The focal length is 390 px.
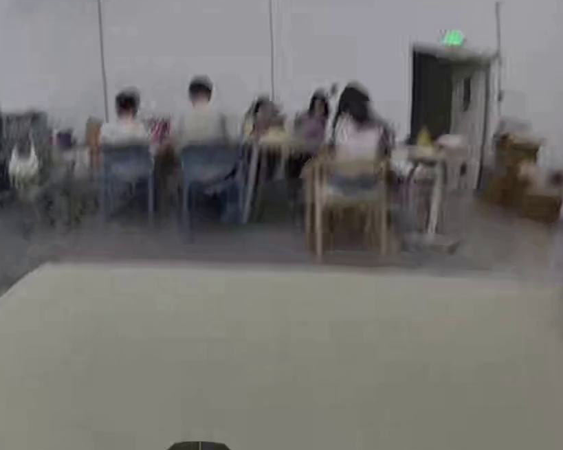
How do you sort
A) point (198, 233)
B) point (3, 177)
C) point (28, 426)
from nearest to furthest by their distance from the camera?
point (28, 426), point (198, 233), point (3, 177)

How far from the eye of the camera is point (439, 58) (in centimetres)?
602.5

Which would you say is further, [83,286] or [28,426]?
[83,286]

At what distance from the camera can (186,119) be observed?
117.20 inches

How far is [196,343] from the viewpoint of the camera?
0.86 meters

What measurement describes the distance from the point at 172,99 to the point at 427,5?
4221 millimetres

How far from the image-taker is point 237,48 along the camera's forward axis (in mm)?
5431

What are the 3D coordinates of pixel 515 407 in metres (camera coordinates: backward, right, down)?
(-0.677, 0.511, 0.353)

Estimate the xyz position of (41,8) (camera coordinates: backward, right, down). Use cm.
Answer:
(-500.5, -366.7, -375.1)

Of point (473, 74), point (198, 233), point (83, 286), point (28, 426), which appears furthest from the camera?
point (473, 74)

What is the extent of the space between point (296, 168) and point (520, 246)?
266.0 cm

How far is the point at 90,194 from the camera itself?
3821 millimetres

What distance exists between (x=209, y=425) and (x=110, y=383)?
0.24m

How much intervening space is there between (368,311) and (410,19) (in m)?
5.78

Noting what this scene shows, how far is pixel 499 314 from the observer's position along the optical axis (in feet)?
3.50

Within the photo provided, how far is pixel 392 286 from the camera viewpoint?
4.012 ft

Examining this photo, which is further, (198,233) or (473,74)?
(473,74)

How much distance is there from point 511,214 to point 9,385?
577.9 centimetres

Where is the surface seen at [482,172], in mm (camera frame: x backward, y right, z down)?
(-6008, 3339, -926)

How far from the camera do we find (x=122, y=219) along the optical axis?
12.238 feet

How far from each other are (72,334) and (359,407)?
70.7cm

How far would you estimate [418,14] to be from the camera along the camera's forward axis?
5.36 m

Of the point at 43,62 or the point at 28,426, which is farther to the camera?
the point at 43,62
